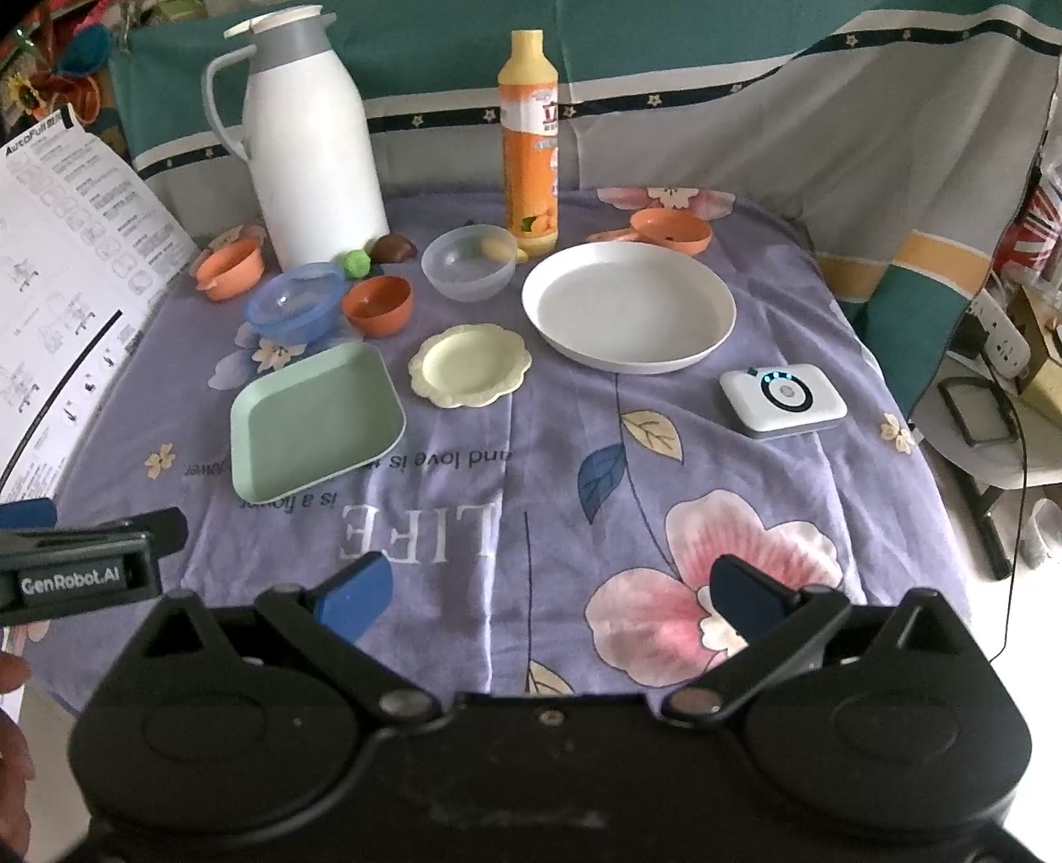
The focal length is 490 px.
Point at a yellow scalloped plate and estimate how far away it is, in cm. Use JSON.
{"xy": [470, 364], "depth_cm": 39.8}
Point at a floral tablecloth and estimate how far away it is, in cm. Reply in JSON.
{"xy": [465, 505], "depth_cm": 31.1}
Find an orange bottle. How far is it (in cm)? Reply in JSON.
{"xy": [530, 143], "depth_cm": 40.5}
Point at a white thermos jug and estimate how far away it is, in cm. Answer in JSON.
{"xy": [309, 140], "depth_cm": 39.1}
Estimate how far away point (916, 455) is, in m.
0.324
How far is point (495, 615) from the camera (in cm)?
26.4
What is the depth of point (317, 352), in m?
0.418
